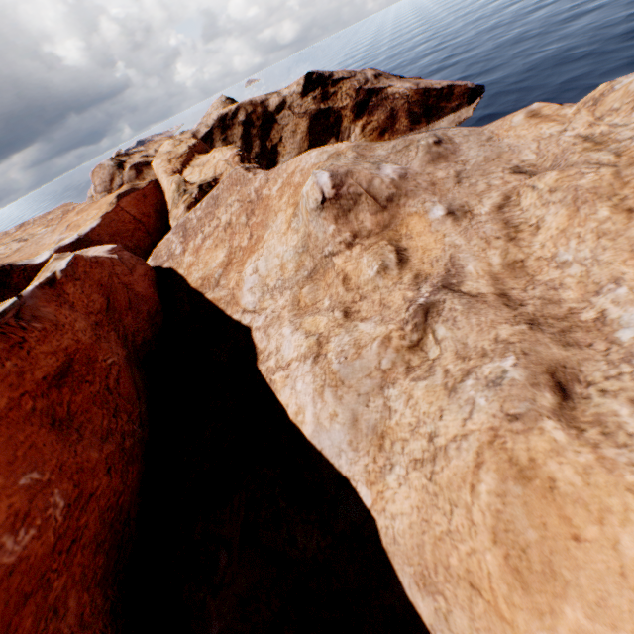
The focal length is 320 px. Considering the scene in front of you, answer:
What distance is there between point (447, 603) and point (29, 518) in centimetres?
913

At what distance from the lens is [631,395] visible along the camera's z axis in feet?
21.3

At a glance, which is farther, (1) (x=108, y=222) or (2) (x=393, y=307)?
(1) (x=108, y=222)

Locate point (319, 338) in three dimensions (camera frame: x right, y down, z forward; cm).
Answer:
(10, 82, 1222)

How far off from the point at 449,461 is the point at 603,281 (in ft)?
21.2

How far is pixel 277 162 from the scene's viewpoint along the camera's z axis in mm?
42281

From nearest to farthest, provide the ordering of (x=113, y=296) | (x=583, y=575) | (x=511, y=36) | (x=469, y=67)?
1. (x=583, y=575)
2. (x=113, y=296)
3. (x=469, y=67)
4. (x=511, y=36)

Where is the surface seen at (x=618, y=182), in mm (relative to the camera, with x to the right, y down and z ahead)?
(9099, -4049, 9562)

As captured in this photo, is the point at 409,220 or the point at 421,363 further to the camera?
the point at 409,220

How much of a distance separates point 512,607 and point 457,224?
10.9m

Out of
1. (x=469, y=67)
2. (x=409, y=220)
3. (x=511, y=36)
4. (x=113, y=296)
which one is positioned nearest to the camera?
(x=409, y=220)

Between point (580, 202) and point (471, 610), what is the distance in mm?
11225

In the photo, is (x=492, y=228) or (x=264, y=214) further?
(x=264, y=214)

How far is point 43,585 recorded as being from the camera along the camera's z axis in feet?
22.5

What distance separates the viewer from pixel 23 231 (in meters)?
50.2

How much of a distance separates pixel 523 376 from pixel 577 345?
73.9 inches

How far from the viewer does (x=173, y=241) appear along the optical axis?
70.9 ft

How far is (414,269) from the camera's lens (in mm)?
11922

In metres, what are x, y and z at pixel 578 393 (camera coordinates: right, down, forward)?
(5.80, 1.71, 7.05)

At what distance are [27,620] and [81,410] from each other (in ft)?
16.9

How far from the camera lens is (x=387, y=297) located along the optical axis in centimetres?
1177

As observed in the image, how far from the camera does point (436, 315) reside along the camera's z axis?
32.8 feet

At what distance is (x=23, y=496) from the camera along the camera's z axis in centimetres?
688
